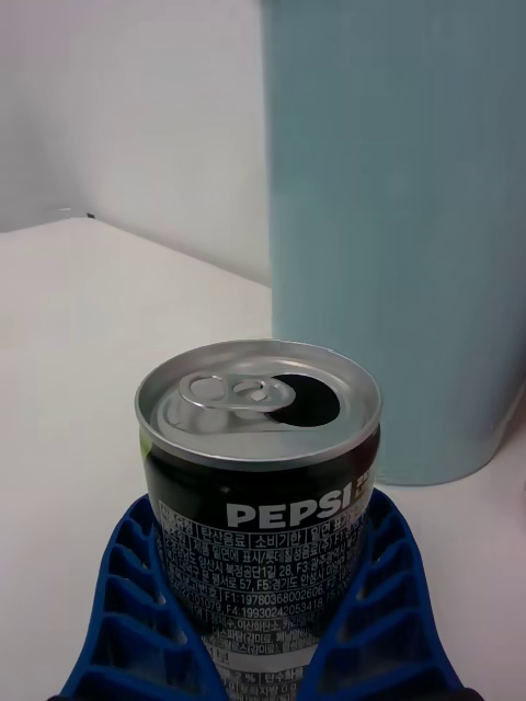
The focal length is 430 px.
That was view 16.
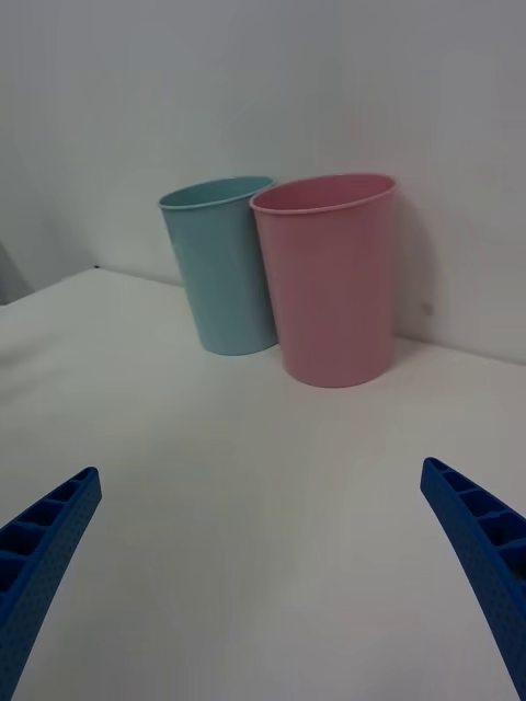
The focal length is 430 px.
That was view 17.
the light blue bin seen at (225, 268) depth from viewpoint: 0.56 m
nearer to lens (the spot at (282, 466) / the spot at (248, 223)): the spot at (282, 466)
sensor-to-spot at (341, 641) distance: 0.29 m
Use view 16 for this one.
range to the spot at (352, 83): 0.14 m
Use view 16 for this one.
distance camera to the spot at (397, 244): 0.16 m
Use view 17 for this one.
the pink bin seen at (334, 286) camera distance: 0.46 m
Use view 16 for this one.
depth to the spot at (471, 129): 0.14 m
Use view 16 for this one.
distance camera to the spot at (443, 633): 0.17 m
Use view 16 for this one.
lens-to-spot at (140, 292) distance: 0.45 m
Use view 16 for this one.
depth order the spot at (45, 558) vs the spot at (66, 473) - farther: the spot at (66, 473)
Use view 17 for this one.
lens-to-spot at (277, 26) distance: 0.50 m
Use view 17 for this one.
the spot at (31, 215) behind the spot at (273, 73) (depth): 0.71 m
